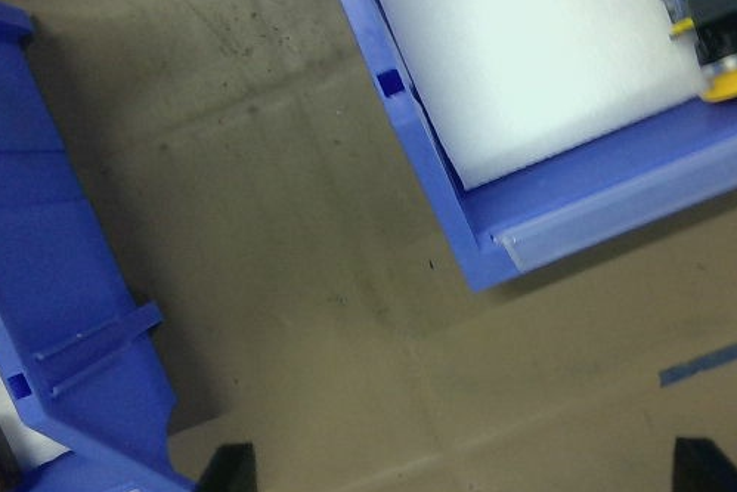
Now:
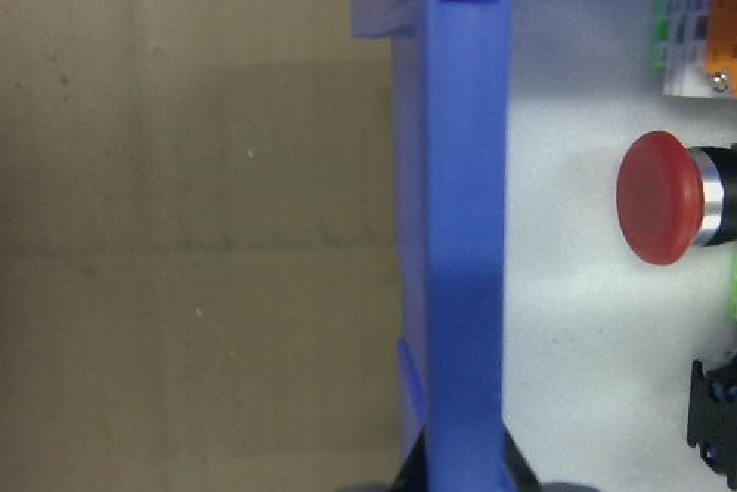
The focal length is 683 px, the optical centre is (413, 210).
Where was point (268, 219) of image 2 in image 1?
hidden
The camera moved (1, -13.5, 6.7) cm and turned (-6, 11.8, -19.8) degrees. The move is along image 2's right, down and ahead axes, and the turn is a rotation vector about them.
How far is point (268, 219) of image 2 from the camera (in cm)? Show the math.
In image 1: hidden, so can't triangulate
Depth: about 31.5 cm
